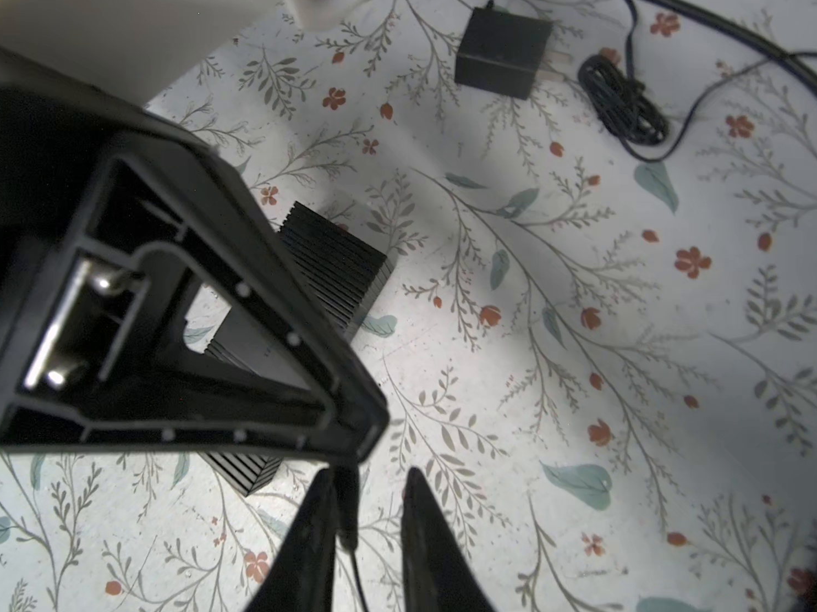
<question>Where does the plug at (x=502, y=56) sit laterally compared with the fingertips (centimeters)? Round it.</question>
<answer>right: 8</answer>
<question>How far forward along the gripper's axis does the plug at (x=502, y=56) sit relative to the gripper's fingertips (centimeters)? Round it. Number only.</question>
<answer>19</answer>
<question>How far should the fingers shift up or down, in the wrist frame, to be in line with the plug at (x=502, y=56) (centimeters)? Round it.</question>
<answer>up: 10</answer>
